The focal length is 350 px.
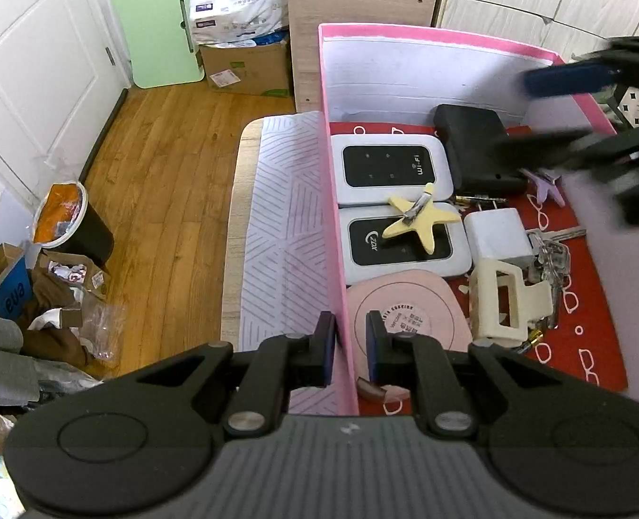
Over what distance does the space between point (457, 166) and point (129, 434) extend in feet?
0.835

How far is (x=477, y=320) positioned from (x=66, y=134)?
1349 mm

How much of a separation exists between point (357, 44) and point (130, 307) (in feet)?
3.149

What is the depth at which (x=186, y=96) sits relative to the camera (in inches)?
50.71

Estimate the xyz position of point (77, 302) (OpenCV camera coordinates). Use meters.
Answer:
(-0.665, 0.129, 0.802)

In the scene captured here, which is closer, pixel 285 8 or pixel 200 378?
pixel 200 378

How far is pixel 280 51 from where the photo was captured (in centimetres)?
107.6

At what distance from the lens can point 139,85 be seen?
4.311 feet

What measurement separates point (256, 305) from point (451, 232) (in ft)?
0.470

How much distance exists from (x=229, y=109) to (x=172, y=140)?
247mm

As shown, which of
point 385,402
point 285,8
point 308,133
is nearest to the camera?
point 385,402

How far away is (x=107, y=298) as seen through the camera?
3.070 feet

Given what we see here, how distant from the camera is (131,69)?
1.247 metres

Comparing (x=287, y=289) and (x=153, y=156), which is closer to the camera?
(x=287, y=289)

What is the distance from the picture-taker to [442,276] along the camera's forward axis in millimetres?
217

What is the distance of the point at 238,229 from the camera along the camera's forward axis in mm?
277

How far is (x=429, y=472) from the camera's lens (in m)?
0.048

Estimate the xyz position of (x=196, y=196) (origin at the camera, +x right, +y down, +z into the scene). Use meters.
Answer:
(-0.397, -0.198, 1.079)

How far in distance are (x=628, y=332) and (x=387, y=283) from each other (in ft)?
0.583

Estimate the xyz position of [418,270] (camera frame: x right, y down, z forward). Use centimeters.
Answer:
(5.9, 0.7, 20.7)

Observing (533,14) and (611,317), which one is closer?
(611,317)

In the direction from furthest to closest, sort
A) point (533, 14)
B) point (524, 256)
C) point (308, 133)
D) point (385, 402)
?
point (533, 14) > point (308, 133) > point (524, 256) > point (385, 402)

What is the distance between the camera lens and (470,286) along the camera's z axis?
213 millimetres
